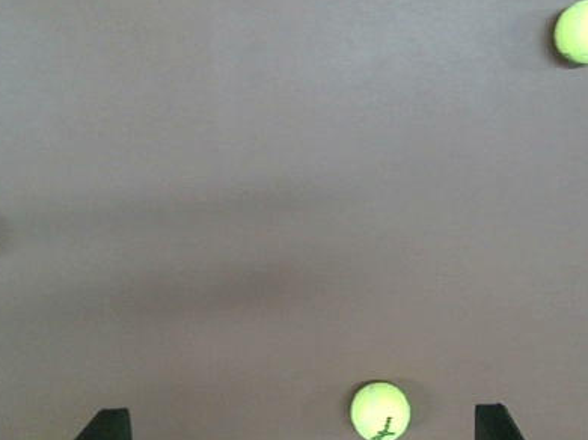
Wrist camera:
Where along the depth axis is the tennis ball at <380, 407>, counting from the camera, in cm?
66.0
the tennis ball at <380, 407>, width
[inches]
2.6
